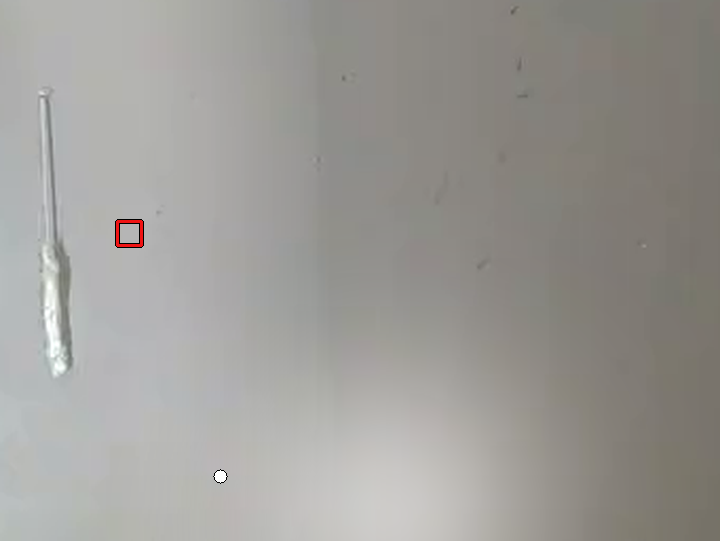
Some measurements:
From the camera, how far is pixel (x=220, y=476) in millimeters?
Approx. 595 millimetres.
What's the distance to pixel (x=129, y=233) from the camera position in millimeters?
Approx. 580 millimetres.
